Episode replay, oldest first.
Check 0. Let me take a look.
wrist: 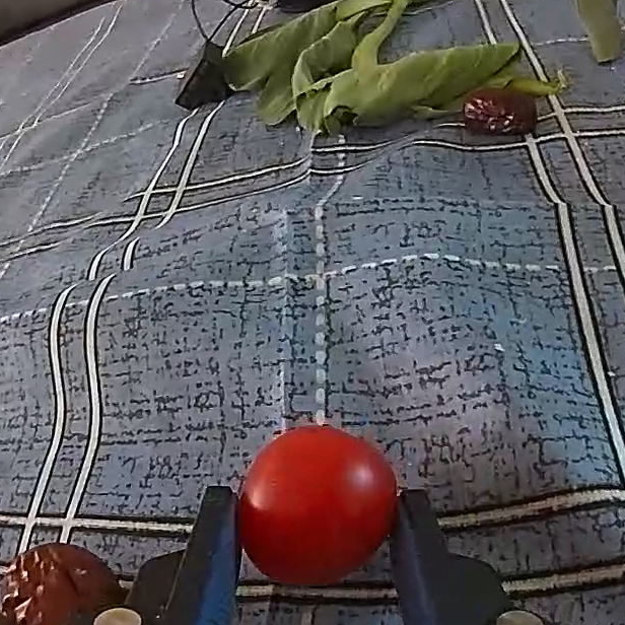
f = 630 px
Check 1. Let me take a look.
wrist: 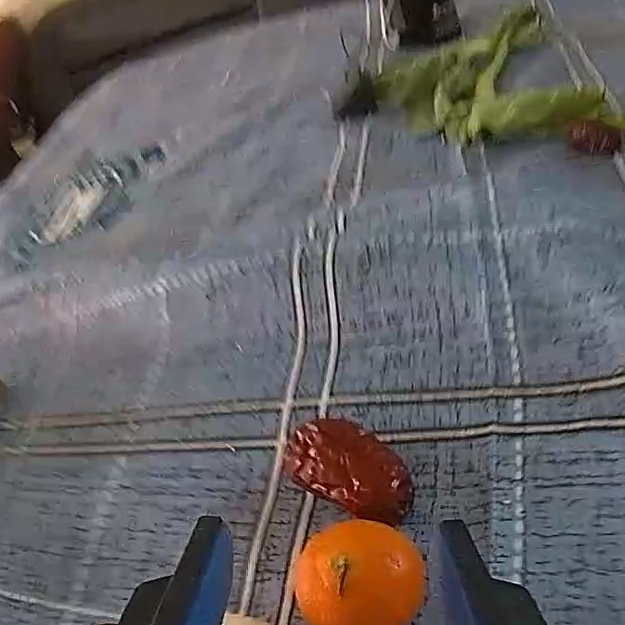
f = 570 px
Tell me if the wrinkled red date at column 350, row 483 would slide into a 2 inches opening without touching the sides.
Yes.
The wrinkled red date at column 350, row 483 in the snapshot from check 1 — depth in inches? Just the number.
6.5
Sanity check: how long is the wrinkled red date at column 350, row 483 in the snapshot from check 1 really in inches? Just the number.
1.7
